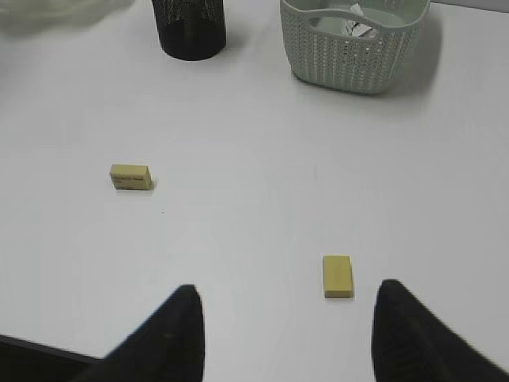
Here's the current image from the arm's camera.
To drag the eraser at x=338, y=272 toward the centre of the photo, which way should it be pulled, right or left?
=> Left.
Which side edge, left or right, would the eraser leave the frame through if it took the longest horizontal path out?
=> Left.
